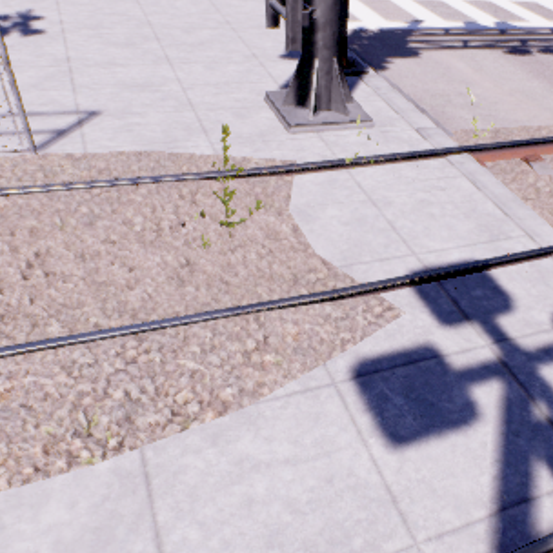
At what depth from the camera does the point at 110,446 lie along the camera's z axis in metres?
3.55

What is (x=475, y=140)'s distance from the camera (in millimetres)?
7523

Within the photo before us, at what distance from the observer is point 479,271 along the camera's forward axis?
16.1 feet

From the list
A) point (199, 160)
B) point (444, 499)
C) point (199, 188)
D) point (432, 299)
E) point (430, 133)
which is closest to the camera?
point (444, 499)

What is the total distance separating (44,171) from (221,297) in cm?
248

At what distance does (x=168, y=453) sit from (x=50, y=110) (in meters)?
5.16

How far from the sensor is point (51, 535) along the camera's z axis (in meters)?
3.13

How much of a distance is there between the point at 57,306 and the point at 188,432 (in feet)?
4.84

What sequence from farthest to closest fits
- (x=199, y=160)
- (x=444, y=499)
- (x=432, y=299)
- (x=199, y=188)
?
(x=199, y=160) > (x=199, y=188) > (x=432, y=299) > (x=444, y=499)

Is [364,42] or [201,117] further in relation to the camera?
[364,42]

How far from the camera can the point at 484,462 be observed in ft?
10.9

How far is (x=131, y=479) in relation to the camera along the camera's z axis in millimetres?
3380

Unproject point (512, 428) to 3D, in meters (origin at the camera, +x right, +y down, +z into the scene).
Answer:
(1.55, 1.00, 3.54)

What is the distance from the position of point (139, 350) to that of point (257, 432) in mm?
1017

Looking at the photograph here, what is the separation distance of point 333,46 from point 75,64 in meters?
3.60

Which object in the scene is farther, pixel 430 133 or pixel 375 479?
pixel 430 133

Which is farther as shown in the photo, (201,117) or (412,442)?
(201,117)

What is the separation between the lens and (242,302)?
4.52m

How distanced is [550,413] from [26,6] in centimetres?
1028

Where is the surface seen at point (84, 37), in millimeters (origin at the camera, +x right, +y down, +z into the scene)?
(-2630, -3398, 9506)

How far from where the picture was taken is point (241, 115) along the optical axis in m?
7.48

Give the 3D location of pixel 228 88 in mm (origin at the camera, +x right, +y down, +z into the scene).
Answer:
(-539, -2429, 8174)

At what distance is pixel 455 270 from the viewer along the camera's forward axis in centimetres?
479
